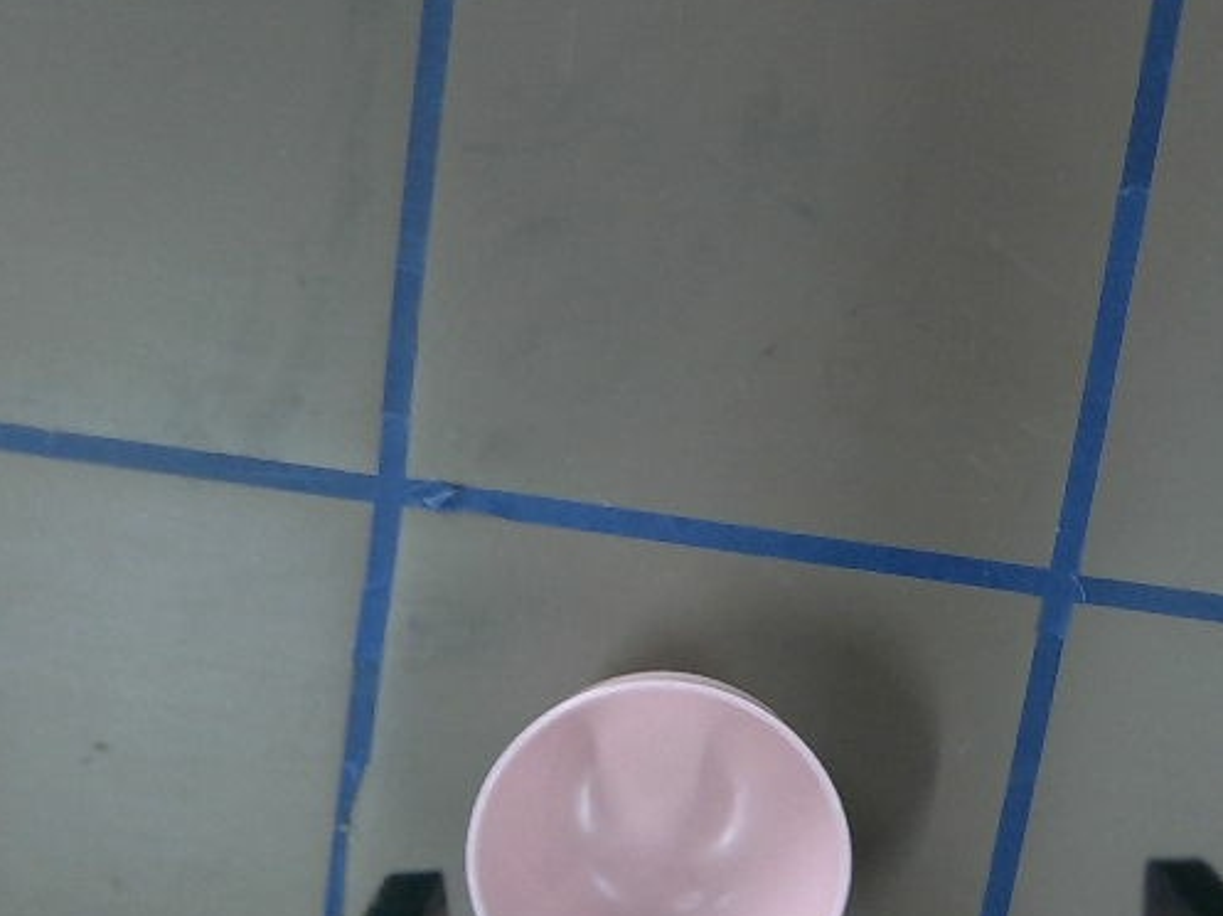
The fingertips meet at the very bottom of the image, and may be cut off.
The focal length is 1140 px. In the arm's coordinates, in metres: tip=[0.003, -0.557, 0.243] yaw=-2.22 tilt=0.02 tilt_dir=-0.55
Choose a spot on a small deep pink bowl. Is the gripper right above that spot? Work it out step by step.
Small deep pink bowl: at (658, 870)
Spot straight below the gripper: (746, 591)
Error right in the picture ≈ -0.035 m
Error up in the picture ≈ -0.102 m
Picture right, in the arm's axes = (cos(yaw), sin(yaw)) = (cos(-2.22), sin(-2.22)) = (-0.605, -0.797)
Picture up, in the arm's axes = (-sin(yaw), cos(yaw)) = (0.797, -0.605)
Move = error right × picture right + error up × picture up = -0.035 × (-0.605, -0.797) + (-0.102) × (0.797, -0.605) = (-0.060, 0.090) m
Goal = tip + move = (0.003, -0.557) + (-0.060, 0.090) = (-0.057, -0.467) m
Length of the move = √((-0.060)² + 0.090²) = 0.108 m
Lined up (within 0.02 m)? 0.108 ≥ 0.02, so no
